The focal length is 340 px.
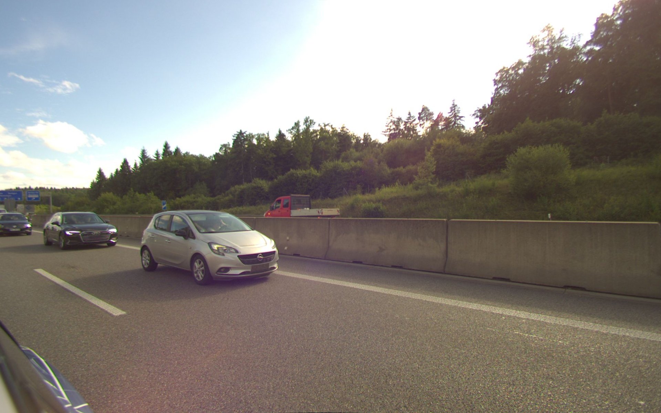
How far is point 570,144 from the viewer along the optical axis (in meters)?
33.1

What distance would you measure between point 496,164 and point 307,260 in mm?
33006

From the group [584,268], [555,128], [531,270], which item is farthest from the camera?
[555,128]

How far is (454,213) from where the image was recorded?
28786 mm

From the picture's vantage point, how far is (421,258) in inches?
313

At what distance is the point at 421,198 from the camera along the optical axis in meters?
32.9

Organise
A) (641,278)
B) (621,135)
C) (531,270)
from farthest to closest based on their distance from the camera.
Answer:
1. (621,135)
2. (531,270)
3. (641,278)

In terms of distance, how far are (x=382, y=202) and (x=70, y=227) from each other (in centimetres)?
2703

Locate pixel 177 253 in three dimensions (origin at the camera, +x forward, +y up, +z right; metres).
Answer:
(7.36, -1.00, -3.18)

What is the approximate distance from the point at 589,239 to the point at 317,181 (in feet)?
147

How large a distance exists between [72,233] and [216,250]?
33.3 feet

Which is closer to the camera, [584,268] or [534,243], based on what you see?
[584,268]

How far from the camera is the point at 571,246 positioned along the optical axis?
6146 millimetres

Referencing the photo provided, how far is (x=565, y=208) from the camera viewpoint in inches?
920

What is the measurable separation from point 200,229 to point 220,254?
2.03 metres

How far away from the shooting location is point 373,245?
29.2ft

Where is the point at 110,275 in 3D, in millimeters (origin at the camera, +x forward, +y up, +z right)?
(8107, -1616, -5065)

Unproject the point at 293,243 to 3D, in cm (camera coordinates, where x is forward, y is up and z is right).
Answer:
(1088, -118, -102)

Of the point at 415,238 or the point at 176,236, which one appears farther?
the point at 415,238

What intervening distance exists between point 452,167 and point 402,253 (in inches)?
1294

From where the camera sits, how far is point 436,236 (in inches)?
306

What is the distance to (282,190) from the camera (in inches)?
2104
